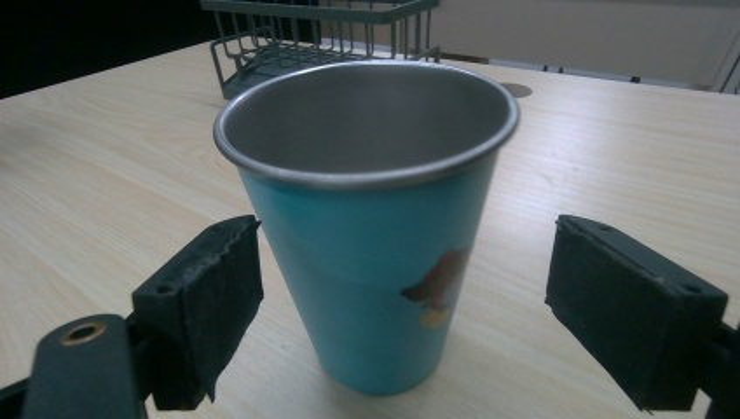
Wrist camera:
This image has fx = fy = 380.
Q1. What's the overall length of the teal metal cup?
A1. It comes to about 100 millimetres.

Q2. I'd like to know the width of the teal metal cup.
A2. Close to 70 millimetres.

